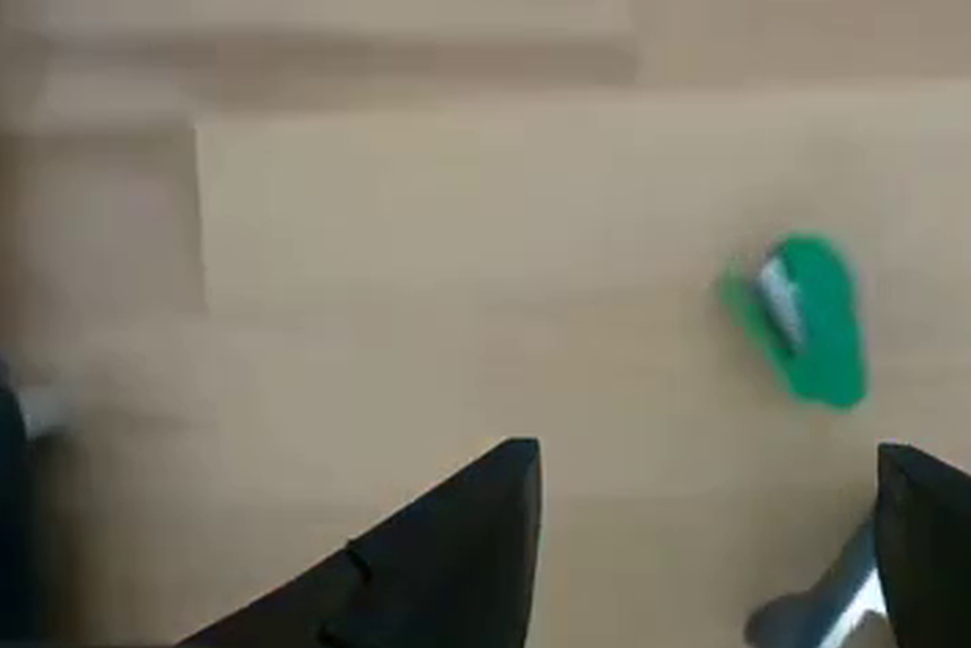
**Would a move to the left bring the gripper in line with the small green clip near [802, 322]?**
no

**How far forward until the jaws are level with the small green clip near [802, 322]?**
8.5 centimetres

